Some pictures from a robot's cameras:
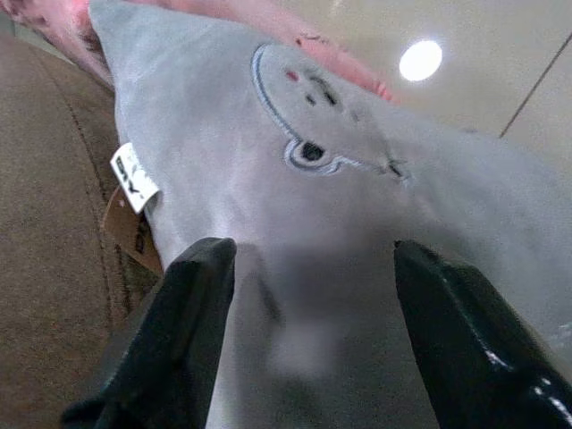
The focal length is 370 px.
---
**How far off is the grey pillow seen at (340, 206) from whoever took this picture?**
~12.2 cm

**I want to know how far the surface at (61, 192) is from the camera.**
~17.3 cm

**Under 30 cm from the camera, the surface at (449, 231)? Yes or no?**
Yes

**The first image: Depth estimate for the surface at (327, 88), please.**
~15.0 cm

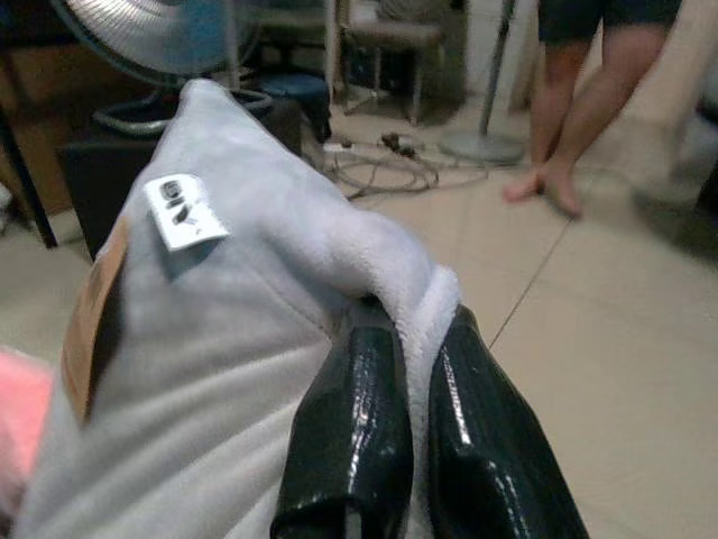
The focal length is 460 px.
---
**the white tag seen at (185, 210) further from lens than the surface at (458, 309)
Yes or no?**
Yes

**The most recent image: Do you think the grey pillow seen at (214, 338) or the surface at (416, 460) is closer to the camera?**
The surface at (416, 460)

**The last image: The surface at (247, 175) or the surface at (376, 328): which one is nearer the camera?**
The surface at (376, 328)

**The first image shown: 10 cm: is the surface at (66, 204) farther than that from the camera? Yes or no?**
Yes

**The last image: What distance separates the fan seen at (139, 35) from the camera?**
~86.8 cm

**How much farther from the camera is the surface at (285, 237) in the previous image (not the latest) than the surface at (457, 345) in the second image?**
4.7 cm

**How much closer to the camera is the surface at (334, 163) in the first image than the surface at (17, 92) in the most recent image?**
88.0 cm

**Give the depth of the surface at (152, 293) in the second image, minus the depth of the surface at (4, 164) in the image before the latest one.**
-4.4 cm

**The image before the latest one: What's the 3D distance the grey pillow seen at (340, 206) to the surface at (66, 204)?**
~13.2 cm

